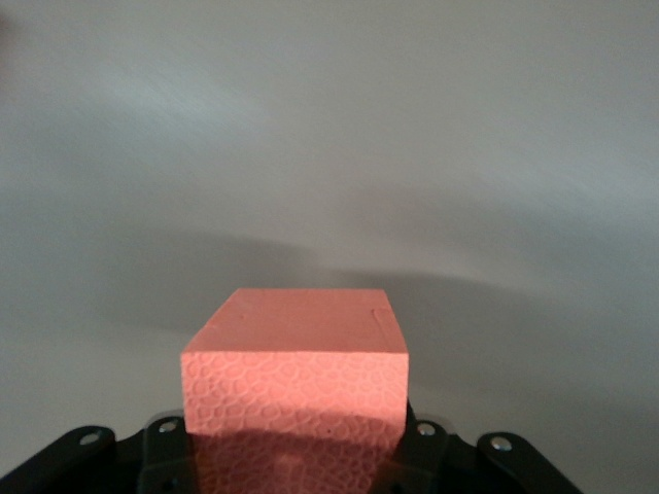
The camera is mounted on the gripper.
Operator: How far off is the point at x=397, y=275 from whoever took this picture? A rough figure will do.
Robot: 0.23 metres
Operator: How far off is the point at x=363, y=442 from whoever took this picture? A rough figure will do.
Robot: 0.11 metres
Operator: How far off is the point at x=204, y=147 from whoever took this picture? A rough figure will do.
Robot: 0.23 metres
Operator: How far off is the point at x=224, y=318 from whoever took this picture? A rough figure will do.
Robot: 0.13 metres
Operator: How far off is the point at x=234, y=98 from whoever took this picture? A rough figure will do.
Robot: 0.22 metres
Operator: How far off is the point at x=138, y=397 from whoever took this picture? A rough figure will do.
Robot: 0.26 metres
